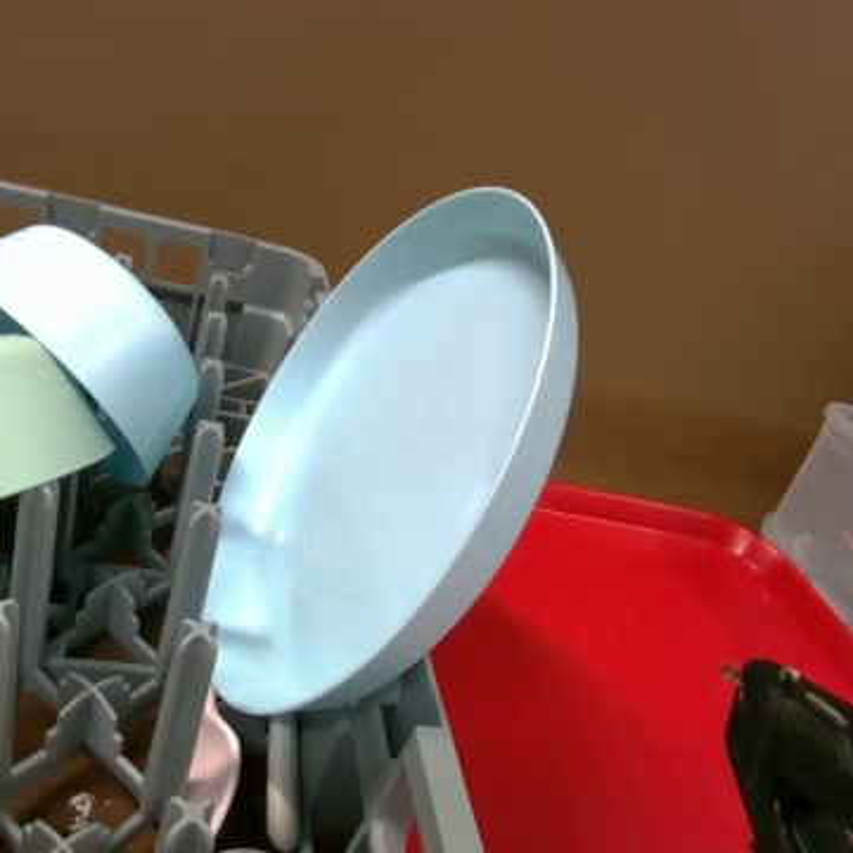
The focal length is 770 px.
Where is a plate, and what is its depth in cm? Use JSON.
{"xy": [396, 463], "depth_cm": 27.5}
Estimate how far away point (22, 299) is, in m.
0.263
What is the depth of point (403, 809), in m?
0.199
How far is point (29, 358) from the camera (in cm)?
24.8
